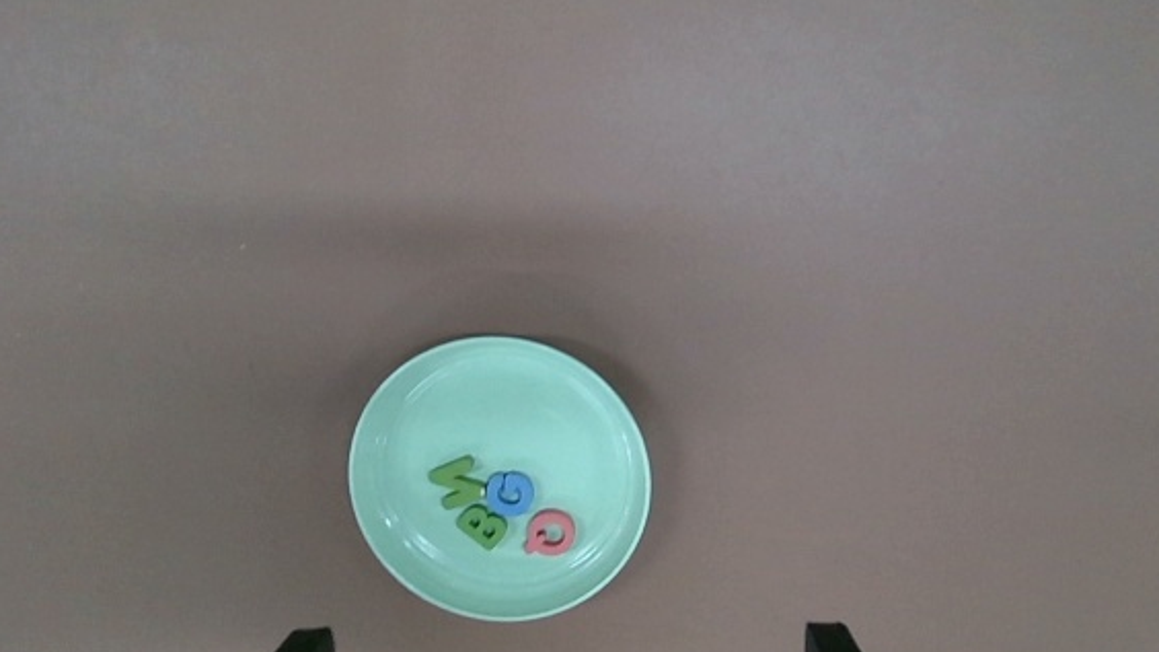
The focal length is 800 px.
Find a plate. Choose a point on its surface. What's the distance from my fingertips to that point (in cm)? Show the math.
Where the fingertips would meet: pixel (570, 638), depth ≈ 16.4 cm
Plate: pixel (498, 459), depth ≈ 53.9 cm
Forward = object depth - fingertip depth = 53.9 - 16.4 = 37.5 cm
Right of the fingertips ≈ -7.4 cm
Down from the fingertips ≈ 1.5 cm
Distance = sqrt(forward^2 + right^2 + down^2) = sqrt(37.5^2 + (-7.4)^2 + 1.5^2) = 38.3 cm
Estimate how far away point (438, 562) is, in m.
0.552
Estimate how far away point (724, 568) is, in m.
0.556
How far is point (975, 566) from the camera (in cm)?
54.9
